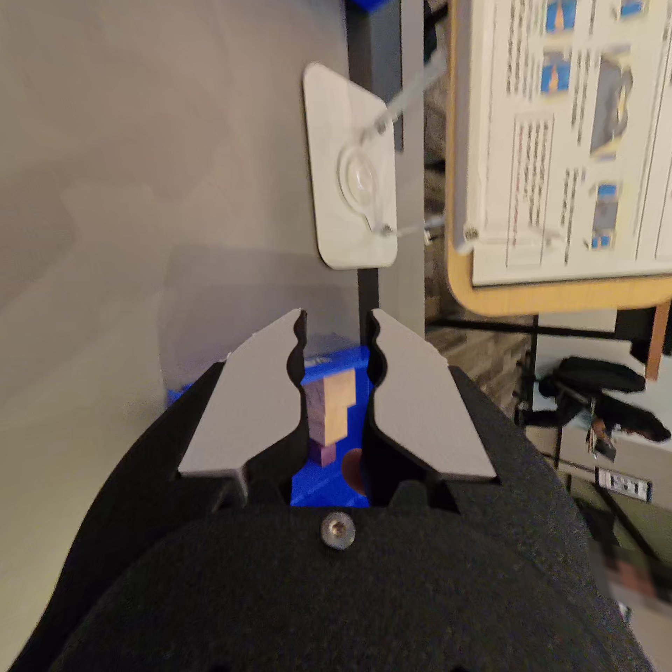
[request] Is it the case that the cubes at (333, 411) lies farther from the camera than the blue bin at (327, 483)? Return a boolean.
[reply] False
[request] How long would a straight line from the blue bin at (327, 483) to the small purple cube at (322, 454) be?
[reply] 0.075 m.
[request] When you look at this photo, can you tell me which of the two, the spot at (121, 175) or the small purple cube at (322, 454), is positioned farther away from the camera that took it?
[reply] The small purple cube at (322, 454).
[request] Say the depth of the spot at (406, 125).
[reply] 0.452 m.
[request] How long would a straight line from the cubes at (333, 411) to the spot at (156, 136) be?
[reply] 0.309 m.
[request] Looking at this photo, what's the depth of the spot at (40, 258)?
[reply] 0.195 m.
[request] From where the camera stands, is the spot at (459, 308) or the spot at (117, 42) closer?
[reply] The spot at (117, 42).
